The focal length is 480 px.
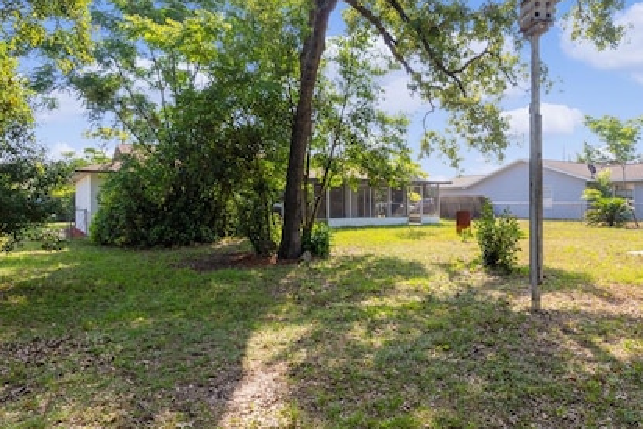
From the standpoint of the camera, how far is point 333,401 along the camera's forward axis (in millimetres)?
3348

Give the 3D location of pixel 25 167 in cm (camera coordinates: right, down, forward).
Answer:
(-398, -64, 712)

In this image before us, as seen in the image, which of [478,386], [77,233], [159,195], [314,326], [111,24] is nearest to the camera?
[478,386]

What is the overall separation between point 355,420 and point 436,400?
0.62 m

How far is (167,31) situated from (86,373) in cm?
912

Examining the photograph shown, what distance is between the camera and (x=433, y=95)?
1000 centimetres

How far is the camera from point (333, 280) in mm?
8149

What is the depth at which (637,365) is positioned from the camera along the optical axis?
3.59 m

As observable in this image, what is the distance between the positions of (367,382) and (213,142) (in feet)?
24.7

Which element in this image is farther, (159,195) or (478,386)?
(159,195)

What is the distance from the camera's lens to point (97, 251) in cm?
1298

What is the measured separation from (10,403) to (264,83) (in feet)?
23.8

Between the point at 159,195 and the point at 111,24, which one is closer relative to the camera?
the point at 159,195

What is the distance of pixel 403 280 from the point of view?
310 inches

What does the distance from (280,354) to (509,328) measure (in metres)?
2.32

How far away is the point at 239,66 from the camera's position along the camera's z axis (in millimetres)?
10067

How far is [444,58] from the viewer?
8.96 m

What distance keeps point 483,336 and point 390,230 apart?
15.1m

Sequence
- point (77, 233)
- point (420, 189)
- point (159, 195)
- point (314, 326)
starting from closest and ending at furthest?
point (314, 326)
point (159, 195)
point (77, 233)
point (420, 189)

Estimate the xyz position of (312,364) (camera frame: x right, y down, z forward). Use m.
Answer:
(-0.05, 1.28, 4.11)

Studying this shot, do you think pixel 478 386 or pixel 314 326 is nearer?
pixel 478 386

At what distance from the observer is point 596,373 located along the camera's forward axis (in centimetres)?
349

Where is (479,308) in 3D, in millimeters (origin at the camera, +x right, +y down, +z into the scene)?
(1932, 1138, 5582)
